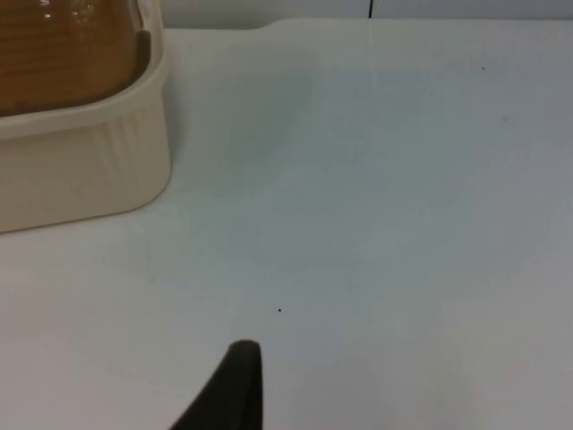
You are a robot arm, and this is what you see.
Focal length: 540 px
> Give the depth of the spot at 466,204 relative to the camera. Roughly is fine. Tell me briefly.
The spot at 466,204 sits 52 cm from the camera.
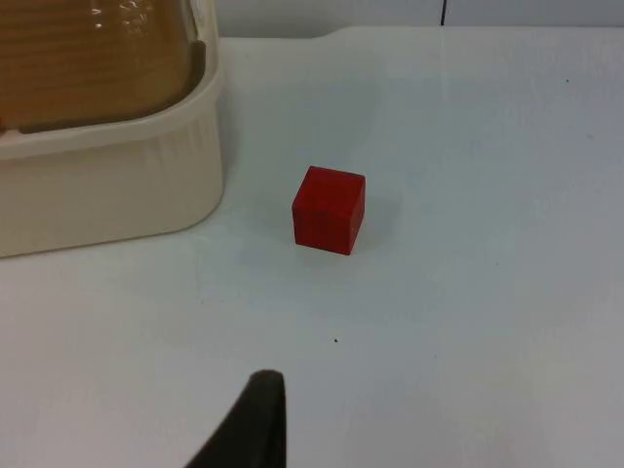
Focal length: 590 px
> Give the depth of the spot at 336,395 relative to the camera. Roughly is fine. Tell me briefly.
The spot at 336,395 sits 42 cm from the camera.
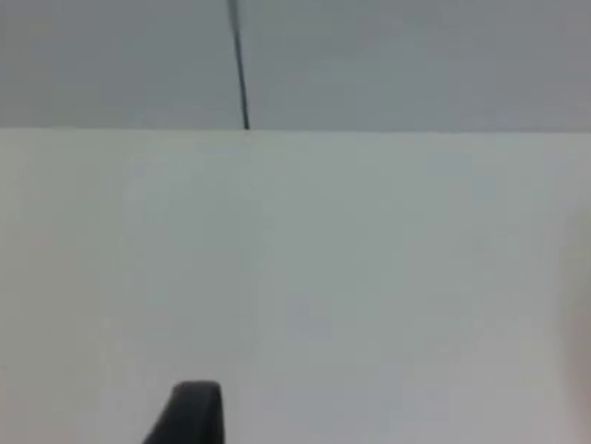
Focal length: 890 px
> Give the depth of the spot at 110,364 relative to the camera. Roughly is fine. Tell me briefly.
The spot at 110,364 sits 53 cm from the camera.
